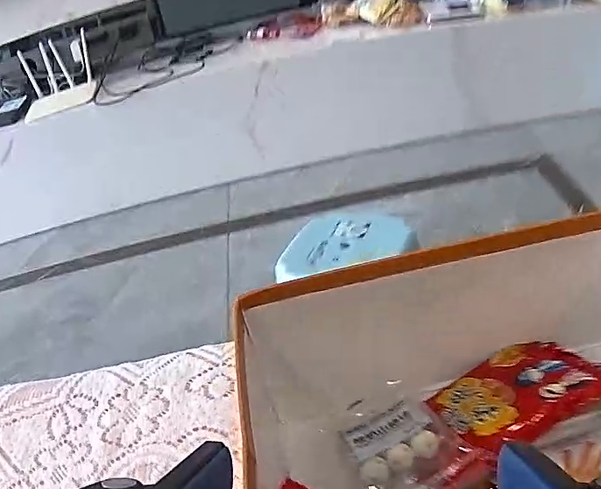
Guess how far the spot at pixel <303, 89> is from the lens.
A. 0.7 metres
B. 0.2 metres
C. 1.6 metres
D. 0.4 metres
C
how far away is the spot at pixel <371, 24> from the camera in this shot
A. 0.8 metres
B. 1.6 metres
B
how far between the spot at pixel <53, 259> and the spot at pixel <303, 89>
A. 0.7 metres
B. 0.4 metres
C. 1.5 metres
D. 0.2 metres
A
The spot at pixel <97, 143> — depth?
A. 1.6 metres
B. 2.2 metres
A
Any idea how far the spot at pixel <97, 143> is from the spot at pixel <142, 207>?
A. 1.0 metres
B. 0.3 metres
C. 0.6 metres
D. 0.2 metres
D
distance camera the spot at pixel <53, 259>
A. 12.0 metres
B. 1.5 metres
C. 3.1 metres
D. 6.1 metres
B
